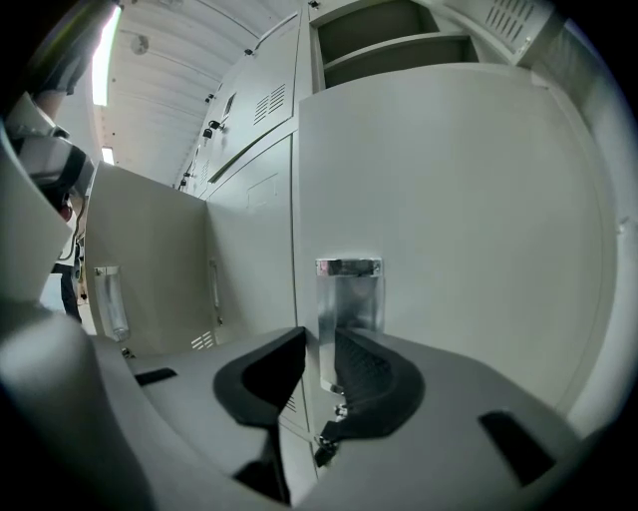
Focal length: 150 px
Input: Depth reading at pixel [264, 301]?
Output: Roughly 17 centimetres
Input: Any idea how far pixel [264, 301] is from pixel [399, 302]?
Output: Roughly 15 centimetres
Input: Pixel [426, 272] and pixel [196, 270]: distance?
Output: Roughly 38 centimetres
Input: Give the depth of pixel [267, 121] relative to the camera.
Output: Roughly 17 centimetres
